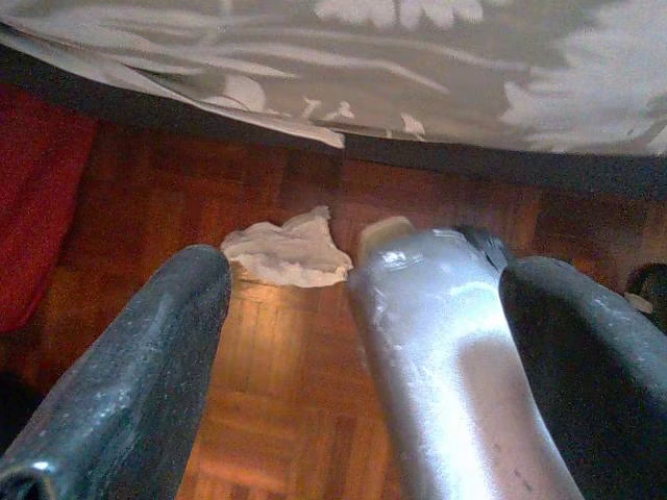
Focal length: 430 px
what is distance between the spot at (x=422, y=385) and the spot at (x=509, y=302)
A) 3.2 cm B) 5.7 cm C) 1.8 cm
A
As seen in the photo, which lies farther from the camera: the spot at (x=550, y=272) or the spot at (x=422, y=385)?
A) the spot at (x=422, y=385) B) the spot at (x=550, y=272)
A
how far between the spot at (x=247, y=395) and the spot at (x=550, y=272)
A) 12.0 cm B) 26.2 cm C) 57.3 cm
C
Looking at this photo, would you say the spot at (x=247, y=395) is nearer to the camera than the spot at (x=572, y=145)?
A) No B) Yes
A
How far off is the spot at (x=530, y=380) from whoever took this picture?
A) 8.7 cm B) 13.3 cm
A
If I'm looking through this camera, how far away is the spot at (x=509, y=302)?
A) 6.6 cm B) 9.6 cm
B
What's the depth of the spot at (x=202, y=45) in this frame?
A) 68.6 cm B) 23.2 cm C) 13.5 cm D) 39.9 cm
B
